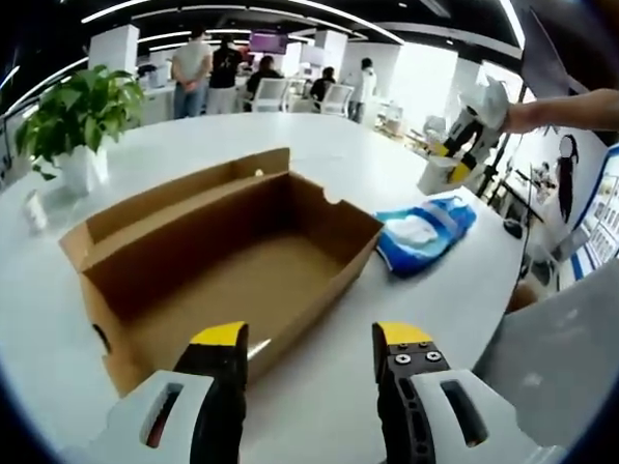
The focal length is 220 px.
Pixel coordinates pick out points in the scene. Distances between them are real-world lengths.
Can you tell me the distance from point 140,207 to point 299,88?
3974 millimetres

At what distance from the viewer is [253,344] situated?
7.78 inches

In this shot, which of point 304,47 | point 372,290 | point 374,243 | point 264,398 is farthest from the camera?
point 304,47

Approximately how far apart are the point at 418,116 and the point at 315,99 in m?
2.848

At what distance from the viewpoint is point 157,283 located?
198 mm

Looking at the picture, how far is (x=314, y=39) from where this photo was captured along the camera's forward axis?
4.687m

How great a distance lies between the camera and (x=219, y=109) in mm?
2304

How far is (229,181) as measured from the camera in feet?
1.289

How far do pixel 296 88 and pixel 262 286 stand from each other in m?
4.050

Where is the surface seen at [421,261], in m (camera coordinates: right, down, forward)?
(0.159, 0.042, 0.282)

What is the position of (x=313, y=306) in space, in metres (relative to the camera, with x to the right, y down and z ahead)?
(0.003, 0.060, 0.172)

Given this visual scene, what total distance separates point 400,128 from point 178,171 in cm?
469.7

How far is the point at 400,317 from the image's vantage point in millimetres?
248

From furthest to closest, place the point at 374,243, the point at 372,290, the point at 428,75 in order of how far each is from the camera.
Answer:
the point at 428,75 > the point at 372,290 > the point at 374,243

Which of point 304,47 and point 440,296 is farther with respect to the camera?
point 304,47

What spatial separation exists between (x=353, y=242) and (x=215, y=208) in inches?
6.76

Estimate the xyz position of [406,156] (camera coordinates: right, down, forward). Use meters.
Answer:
(0.385, -0.296, 0.773)

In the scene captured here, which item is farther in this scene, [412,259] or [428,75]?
[428,75]

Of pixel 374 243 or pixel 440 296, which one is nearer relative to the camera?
pixel 374 243

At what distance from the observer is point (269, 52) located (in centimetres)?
238.2

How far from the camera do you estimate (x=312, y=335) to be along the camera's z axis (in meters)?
0.219

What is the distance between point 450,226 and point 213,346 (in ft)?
1.362

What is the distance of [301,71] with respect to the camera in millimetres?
3107
